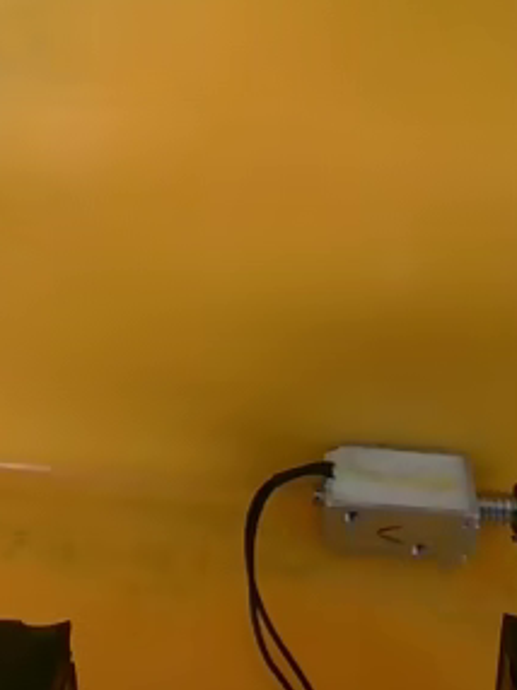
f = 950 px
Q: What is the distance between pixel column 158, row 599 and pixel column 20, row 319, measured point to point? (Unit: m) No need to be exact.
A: Around 0.04m
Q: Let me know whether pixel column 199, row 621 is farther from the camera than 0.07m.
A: Yes
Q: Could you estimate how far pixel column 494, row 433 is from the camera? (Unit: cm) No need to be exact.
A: Around 14cm
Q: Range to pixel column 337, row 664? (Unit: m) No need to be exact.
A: Around 0.13m
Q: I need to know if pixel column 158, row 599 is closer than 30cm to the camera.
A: Yes
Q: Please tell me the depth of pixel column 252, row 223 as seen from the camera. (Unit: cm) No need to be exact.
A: Around 12cm
